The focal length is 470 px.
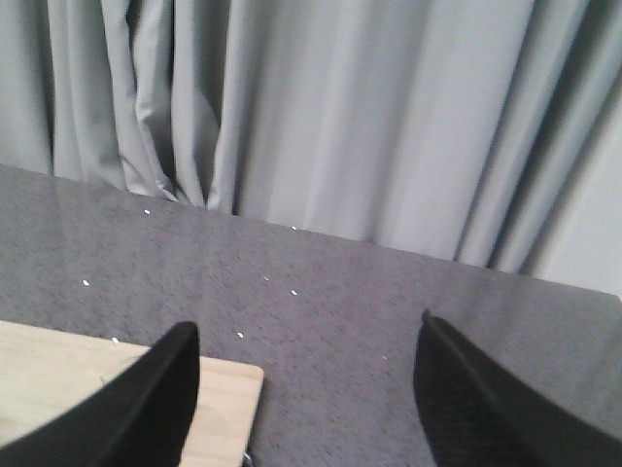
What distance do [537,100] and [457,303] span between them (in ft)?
0.897

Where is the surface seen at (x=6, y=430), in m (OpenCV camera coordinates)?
(-0.220, 0.148, 0.341)

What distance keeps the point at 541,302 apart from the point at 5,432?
0.614 meters

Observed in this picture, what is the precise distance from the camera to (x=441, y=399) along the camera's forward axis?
0.099 m

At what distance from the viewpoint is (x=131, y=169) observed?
72.6cm

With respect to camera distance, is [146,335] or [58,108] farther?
[58,108]

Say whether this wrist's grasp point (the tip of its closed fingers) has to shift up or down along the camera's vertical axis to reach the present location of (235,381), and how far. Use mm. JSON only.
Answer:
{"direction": "down", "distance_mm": 106}

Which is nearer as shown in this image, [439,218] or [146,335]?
[146,335]

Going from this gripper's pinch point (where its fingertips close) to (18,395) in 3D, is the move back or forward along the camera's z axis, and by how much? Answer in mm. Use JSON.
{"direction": "forward", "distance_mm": 252}

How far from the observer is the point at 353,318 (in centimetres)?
55.2

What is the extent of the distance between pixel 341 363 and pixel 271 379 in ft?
0.252

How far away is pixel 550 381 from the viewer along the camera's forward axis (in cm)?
51.2

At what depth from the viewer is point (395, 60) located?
612 mm

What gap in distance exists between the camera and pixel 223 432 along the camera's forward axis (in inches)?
14.52

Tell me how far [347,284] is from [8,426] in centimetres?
38.0

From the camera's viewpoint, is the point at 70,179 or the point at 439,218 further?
the point at 70,179

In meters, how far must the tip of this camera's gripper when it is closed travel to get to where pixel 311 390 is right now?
0.350

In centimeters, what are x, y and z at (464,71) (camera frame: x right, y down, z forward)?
(18.6, -18.8, 59.6)

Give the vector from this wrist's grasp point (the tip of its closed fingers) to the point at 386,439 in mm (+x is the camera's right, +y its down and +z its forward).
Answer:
(61, 154, 295)

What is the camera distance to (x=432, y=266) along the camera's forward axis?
689mm

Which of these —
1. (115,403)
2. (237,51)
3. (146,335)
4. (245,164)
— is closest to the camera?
(115,403)

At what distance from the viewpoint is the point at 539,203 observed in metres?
0.663

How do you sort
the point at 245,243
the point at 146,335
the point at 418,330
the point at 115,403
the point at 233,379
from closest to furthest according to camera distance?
the point at 115,403 → the point at 233,379 → the point at 146,335 → the point at 418,330 → the point at 245,243

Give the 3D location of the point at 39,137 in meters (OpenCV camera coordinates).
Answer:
(-0.413, -0.128, 0.721)

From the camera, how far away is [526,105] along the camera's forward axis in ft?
1.980

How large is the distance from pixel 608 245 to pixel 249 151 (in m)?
0.526

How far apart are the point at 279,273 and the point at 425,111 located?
0.289 meters
